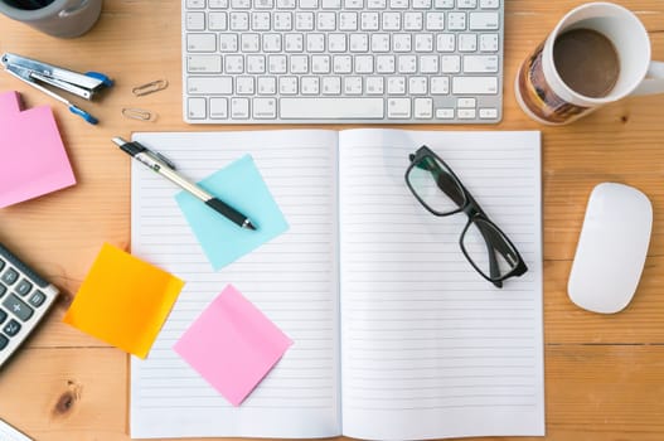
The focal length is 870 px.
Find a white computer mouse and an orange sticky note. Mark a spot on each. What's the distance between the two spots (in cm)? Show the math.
White computer mouse: pixel (610, 248), depth ≈ 74.6 cm
Orange sticky note: pixel (124, 301), depth ≈ 76.1 cm
Difference across the image ≈ 42.2 cm
Depth difference = 76.1 - 74.6 = 1.5 cm
Straight-line distance = sqrt(difference across the image^2 + depth difference^2) = sqrt(42.2^2 + 1.5^2) = 42.2 cm
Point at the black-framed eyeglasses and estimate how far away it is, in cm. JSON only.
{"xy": [478, 223], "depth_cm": 75.1}
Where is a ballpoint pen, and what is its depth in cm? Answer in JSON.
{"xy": [180, 180], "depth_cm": 75.3}
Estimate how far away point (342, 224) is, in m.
0.76
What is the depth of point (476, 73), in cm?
76.1
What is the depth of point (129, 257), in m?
0.76
